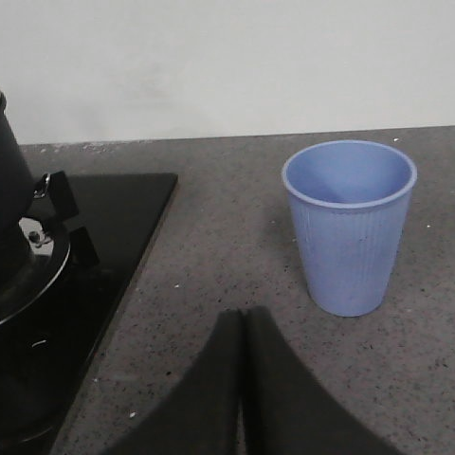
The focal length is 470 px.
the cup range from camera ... 32 cm
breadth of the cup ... 7 cm
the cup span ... 12 cm
